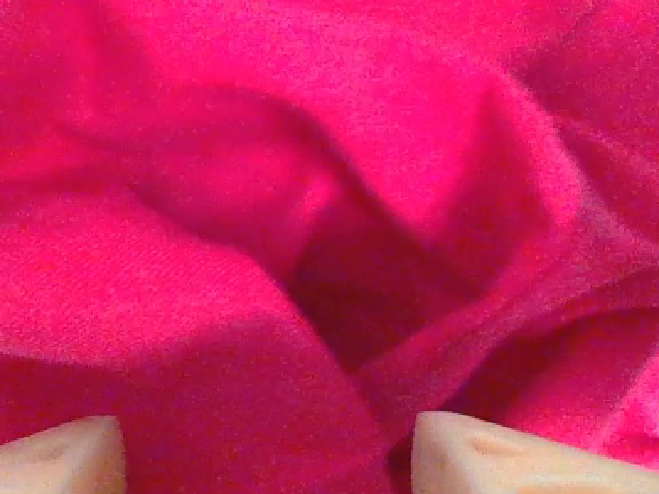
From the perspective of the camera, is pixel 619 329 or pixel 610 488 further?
pixel 619 329

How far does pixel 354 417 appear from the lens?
0.313ft

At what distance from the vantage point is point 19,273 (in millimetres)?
82

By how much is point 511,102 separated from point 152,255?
0.183 feet

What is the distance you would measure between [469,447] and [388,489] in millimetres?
23

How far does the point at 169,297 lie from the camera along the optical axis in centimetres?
8.6

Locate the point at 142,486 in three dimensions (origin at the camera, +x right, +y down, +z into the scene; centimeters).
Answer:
(-2.7, 3.5, 9.6)

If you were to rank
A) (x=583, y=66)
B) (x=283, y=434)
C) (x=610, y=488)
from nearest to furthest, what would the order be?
(x=610, y=488), (x=283, y=434), (x=583, y=66)

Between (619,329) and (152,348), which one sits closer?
(152,348)

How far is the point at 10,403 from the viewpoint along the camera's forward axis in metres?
0.090

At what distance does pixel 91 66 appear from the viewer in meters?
0.087

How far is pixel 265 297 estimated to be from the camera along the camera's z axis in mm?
89

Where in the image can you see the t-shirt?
[221,135]

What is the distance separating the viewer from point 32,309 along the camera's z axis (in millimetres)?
81

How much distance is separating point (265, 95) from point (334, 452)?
0.172ft

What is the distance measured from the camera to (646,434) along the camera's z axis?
164mm

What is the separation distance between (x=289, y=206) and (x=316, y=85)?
0.078 ft

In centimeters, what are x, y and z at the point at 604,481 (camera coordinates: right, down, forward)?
(2.9, 2.5, 7.6)
